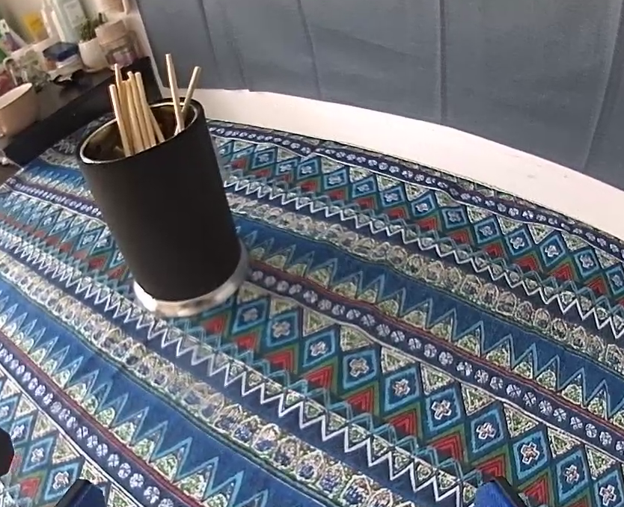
- Along the viewing direction, how far away is the spot at (177, 491) in centimetres?
- 28.3 cm
- How far off is the spot at (28, 406) from whoever took this picture in centimetres?
- 34.7 cm
- Is it the case that the spot at (123, 179) lies farther from the camera than the spot at (262, 89)?
- no
- How far is the spot at (338, 440) located from the spot at (213, 434) in centimetres?
- 9.4 cm
